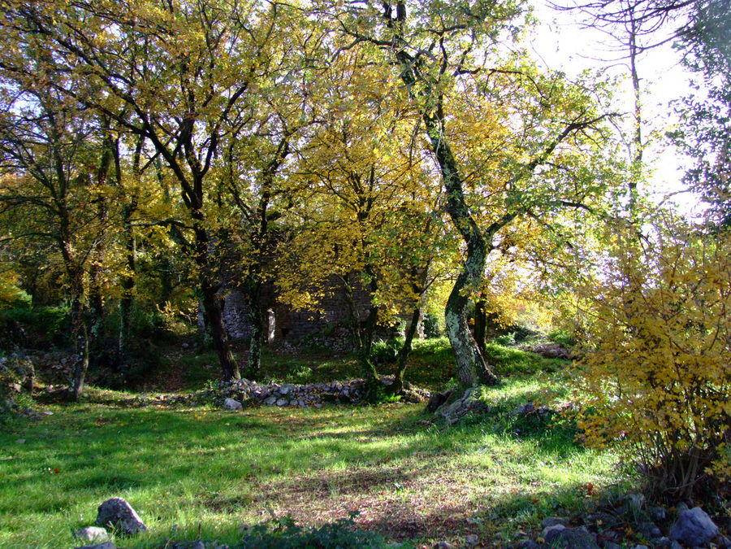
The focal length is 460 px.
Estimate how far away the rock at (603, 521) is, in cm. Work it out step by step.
Edges: (583, 520), (617, 521)
True span ≈ 25.4 cm
Span in pixels = √((617 - 583)² + (521 - 520)²) = 34 px
Distance = focal length × true span / span in pixels = 460 × 25.4 / 34 = 343.6 cm
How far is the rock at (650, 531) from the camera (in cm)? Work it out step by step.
Edges: (639, 530), (660, 530)
True span ≈ 14.8 cm
Span in pixels = 660 - 639 = 21 px
Distance = focal length × true span / span in pixels = 460 × 14.8 / 21 = 324.2 cm
